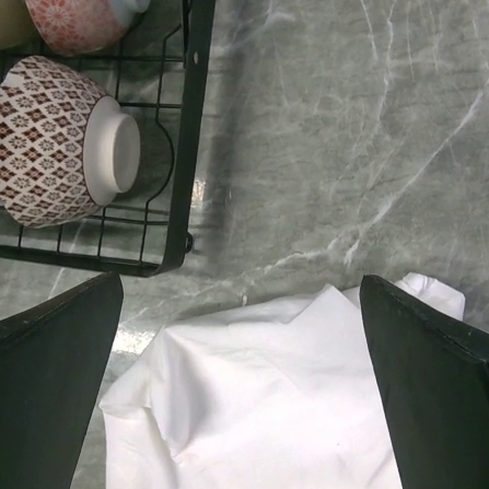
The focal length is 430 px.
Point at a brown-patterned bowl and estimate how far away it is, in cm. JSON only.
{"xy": [63, 142], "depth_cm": 25.5}
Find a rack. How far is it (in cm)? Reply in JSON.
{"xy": [139, 237], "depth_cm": 35.9}
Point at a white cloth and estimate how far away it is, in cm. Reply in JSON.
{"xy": [253, 399], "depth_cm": 33.1}
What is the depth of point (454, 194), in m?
0.320
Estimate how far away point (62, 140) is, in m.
0.255
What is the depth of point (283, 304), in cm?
30.6
